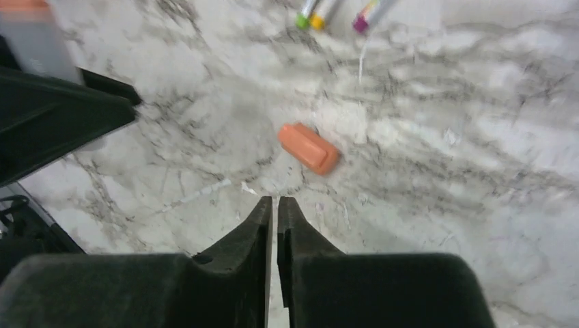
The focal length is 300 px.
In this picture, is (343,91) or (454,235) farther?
(343,91)

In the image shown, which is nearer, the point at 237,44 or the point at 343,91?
the point at 343,91

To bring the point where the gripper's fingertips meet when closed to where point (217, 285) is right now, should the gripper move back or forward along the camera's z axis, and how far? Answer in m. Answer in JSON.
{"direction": "back", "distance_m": 0.106}

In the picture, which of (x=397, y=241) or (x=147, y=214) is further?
(x=147, y=214)

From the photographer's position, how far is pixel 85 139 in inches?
6.41

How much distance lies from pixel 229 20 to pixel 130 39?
0.138 m

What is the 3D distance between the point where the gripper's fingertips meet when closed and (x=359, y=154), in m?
0.087

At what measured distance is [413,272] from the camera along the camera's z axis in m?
0.033

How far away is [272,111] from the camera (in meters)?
0.244

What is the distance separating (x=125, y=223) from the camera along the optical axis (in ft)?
1.047

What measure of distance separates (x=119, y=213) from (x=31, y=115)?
204 millimetres

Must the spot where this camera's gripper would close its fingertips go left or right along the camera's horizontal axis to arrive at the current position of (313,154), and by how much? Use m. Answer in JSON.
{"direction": "right", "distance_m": 0.022}

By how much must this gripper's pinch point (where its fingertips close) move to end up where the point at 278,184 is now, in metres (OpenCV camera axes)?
(-0.004, -0.003, 0.090)

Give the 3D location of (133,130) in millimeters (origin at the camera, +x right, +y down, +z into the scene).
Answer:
(-172, -39, 319)

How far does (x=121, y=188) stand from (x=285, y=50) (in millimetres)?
234

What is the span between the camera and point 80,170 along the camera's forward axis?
1.180 ft

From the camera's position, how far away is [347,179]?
0.215 m

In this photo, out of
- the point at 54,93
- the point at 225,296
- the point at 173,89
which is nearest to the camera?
the point at 225,296

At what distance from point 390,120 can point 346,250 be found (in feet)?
0.318

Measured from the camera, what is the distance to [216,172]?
267 millimetres

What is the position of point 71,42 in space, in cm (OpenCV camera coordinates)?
(-28.5, -16.0, 37.8)

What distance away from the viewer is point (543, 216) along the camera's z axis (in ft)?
0.541

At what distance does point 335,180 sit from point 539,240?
0.124 meters

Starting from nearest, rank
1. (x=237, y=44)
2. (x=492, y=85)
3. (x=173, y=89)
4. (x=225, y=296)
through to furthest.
(x=225, y=296) < (x=492, y=85) < (x=237, y=44) < (x=173, y=89)

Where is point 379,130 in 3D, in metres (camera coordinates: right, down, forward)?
(0.061, -0.025, 0.206)

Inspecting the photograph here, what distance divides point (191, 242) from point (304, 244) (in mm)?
222

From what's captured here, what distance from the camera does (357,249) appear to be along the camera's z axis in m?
0.210
